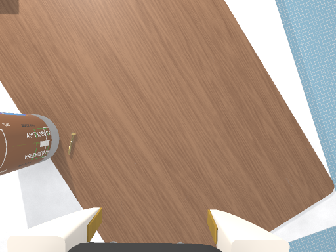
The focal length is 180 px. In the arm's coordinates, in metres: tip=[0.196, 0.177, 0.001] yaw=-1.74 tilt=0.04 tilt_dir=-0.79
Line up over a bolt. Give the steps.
Bolt: pixel (71, 142)
Going straight down, the gripper lands at: (158, 181)
Error right in the image ≈ -0.110 m
Error up in the image ≈ 0.049 m
Image right, in the arm's axes = (cos(yaw), sin(yaw)) = (cos(-1.74), sin(-1.74)) = (-0.168, -0.986)
Image up, in the arm's axes = (-sin(yaw), cos(yaw)) = (0.986, -0.168)
Move = error right * image right + error up * image up = -0.110 * (-0.168, -0.986) + 0.049 * (0.986, -0.168) = (0.067, 0.100) m
New position = tip + move = (0.196, 0.177) + (0.067, 0.100) = (0.263, 0.277) m
Length of the move = sqrt(0.067^2 + 0.100^2) = 0.120 m
Lined up to begin with (within 0.02 m)? 0.120 >= 0.02, so no
